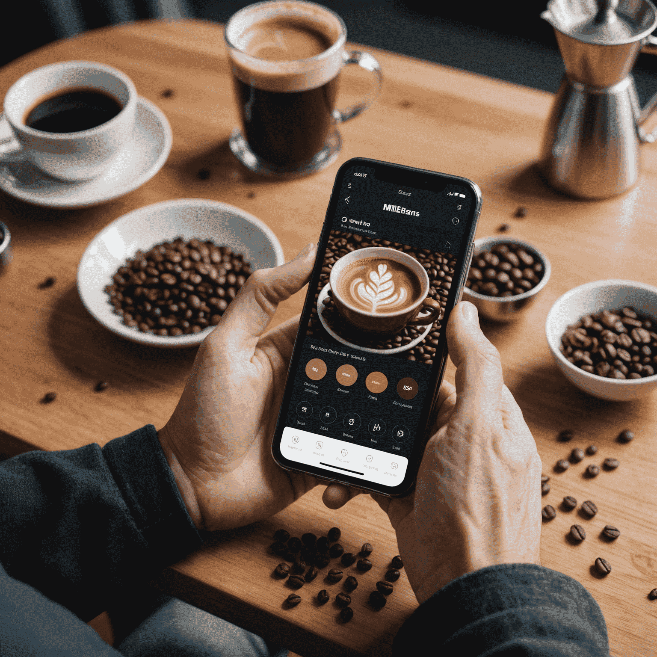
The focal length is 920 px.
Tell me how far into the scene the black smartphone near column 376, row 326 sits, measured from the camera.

around 43.8 centimetres

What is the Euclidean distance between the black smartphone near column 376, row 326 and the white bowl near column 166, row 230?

around 18.2 centimetres

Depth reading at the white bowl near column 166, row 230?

around 56.1 centimetres

